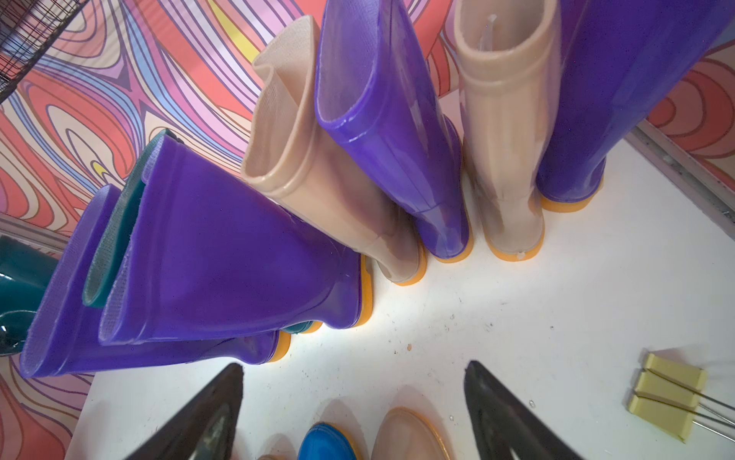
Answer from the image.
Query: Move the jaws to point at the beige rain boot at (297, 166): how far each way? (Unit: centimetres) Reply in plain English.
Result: About 3.3 cm to the left and 5.3 cm up.
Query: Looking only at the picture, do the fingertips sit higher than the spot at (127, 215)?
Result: No.
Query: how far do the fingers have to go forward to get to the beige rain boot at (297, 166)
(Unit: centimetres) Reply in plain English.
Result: About 7.7 cm along the axis.
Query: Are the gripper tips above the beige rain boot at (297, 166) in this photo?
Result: No.
